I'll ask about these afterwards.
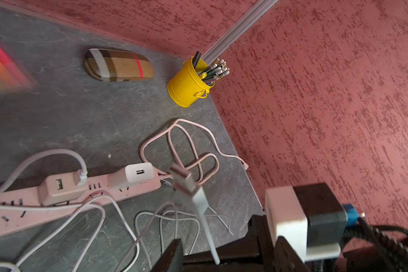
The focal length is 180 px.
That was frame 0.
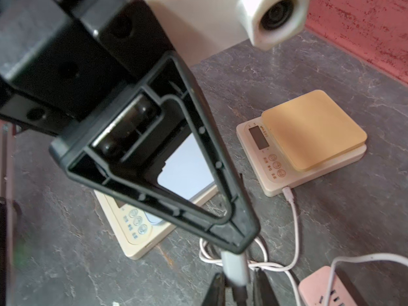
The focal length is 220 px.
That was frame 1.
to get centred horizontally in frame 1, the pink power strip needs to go left.
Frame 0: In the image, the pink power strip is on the left.
